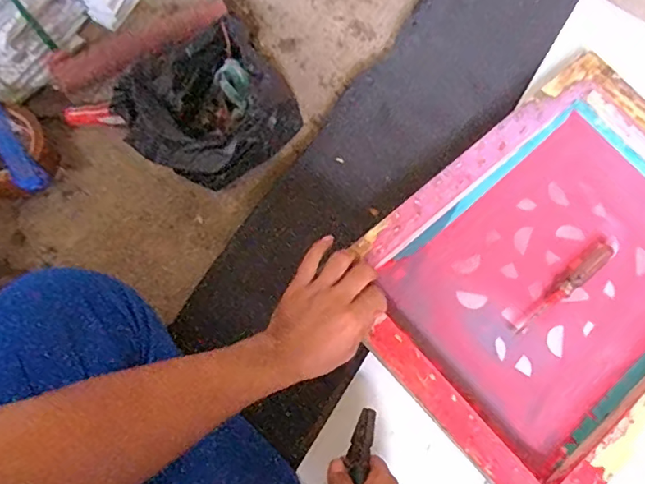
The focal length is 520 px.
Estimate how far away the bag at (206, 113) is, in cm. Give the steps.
Edges: (133, 149), (269, 59)
Real span ≈ 19.5 cm
Apparent span = √((269 − 133)² + (149 − 59)²) = 163 px
Depth = focal length × real span ÷ apparent span = 520 × 19.5 ÷ 163 = 62.2 cm
